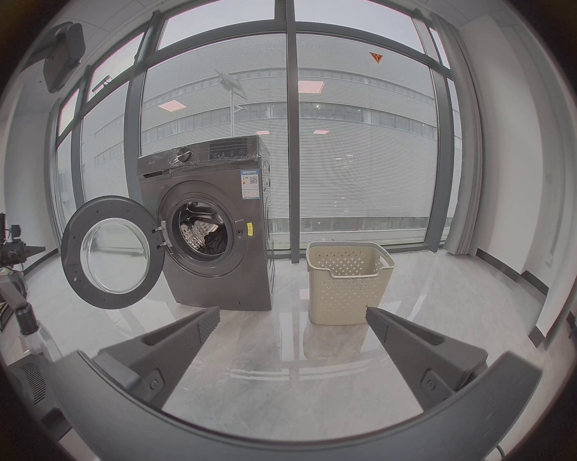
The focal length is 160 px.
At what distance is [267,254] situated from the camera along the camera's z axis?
0.686 m

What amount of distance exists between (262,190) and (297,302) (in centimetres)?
63.9

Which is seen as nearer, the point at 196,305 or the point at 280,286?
the point at 196,305

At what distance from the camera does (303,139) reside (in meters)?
1.044

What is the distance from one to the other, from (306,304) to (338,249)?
1.172 ft

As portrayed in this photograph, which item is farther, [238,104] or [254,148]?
[238,104]

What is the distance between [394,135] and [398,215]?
72.0 centimetres

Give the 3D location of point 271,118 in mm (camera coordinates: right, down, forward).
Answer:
(-132, -840, 1013)

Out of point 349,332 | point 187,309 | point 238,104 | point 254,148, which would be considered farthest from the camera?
point 238,104

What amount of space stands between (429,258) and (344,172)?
3.793 ft

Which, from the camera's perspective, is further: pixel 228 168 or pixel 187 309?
pixel 187 309

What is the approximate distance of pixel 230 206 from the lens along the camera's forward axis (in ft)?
1.910

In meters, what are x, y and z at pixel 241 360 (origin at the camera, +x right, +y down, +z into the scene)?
(-0.197, 0.536, 0.510)

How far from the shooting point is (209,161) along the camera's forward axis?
50.5cm

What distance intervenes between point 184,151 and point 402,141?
154.6 cm

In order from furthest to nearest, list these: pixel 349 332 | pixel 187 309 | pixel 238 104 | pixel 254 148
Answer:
1. pixel 238 104
2. pixel 187 309
3. pixel 349 332
4. pixel 254 148

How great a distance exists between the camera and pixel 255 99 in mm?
954

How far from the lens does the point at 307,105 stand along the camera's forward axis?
0.949 metres

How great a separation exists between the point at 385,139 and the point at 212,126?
1390 mm

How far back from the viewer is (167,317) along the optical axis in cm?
65.8

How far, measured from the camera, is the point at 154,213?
0.574m

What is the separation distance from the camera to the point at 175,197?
56.1cm

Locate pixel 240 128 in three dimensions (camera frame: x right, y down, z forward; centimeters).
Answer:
(-37.3, -77.0, 103.1)
